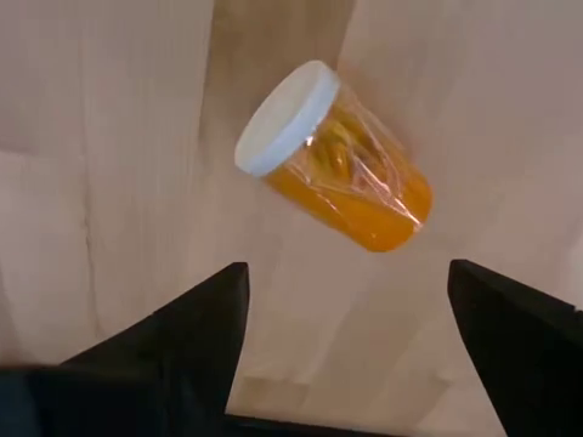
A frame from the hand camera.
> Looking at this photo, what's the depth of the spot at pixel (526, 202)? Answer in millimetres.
182 millimetres
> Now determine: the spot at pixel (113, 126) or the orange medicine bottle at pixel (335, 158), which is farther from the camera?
the spot at pixel (113, 126)
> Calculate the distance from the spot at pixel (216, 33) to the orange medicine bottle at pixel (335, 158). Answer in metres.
0.066 metres
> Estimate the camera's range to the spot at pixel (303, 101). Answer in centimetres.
10.8 centimetres
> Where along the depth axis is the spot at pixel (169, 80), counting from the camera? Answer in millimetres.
152 millimetres
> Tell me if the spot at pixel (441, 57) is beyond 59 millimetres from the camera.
yes
